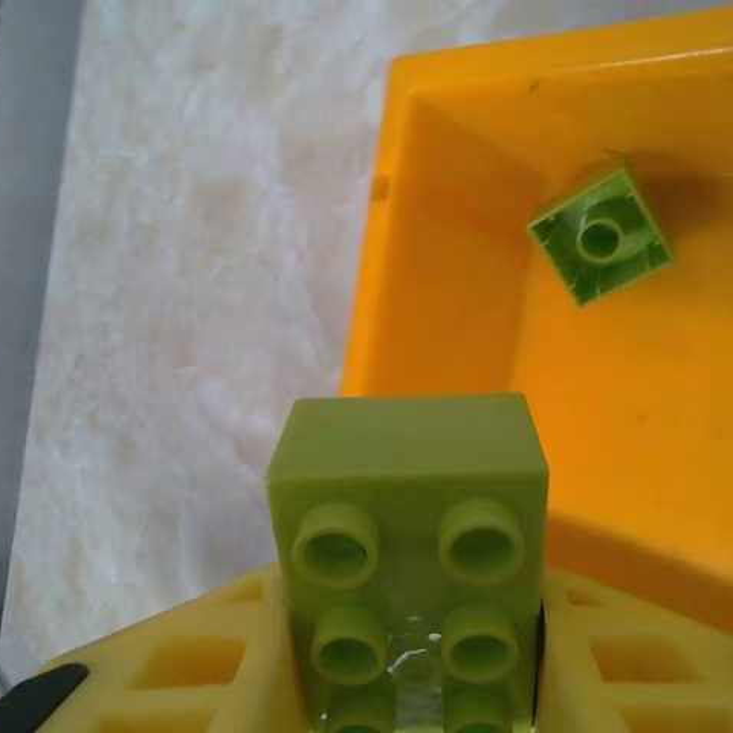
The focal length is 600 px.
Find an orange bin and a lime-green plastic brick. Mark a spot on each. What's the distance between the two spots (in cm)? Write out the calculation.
Orange bin: pixel (710, 400), depth ≈ 18.0 cm
Lime-green plastic brick: pixel (408, 503), depth ≈ 6.9 cm
Difference across the image ≈ 9.0 cm
Depth difference = 18.0 − 6.9 = 11.1 cm
Total distance = √(difference across the image² + depth difference²) = √(9.0² + 11.1²) = 14.3 cm
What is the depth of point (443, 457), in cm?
7.1
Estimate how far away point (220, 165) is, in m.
0.340
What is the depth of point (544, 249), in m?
0.181
